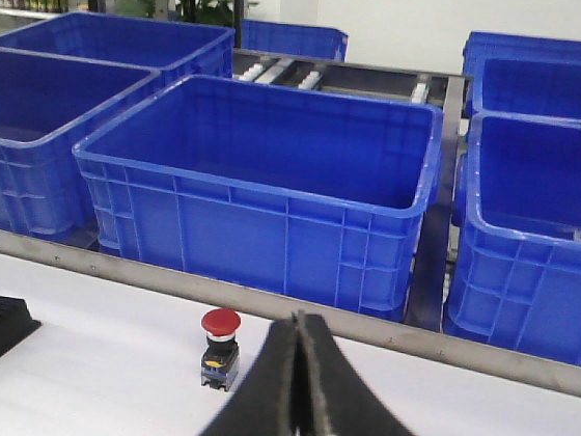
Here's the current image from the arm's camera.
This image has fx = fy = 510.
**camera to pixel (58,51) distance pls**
119.2 cm

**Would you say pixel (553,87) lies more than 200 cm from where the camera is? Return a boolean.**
false

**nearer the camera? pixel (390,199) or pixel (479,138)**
pixel (479,138)

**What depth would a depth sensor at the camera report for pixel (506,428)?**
50.7 cm

